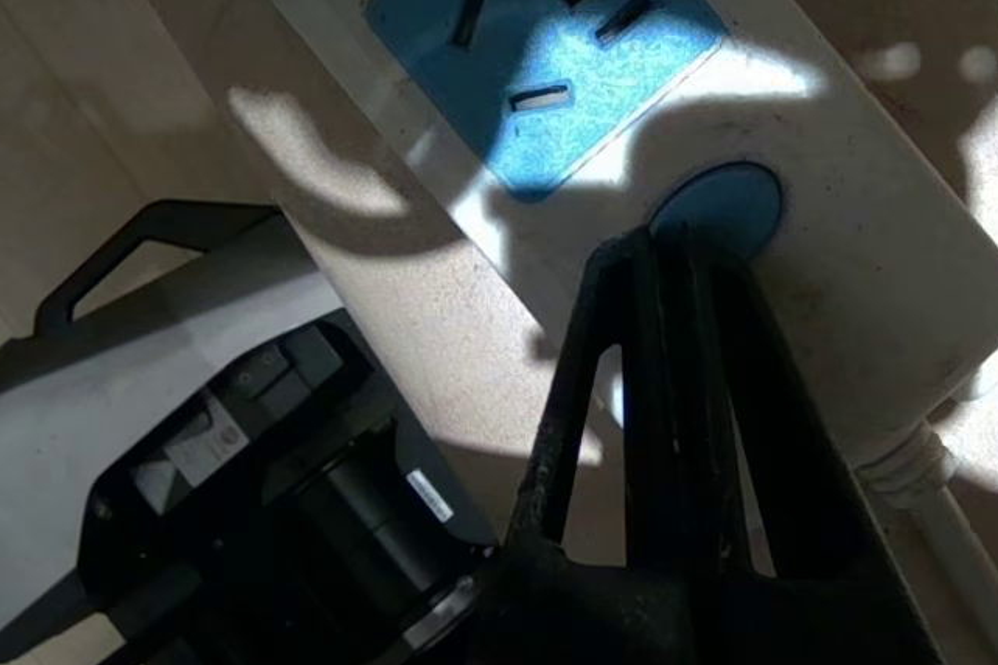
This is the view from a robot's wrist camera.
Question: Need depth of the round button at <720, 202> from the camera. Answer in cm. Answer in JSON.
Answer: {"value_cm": 13.2}

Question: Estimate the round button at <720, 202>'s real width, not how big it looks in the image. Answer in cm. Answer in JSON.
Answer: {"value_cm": 1.0}

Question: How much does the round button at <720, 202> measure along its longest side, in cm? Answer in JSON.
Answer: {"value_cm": 1.4}

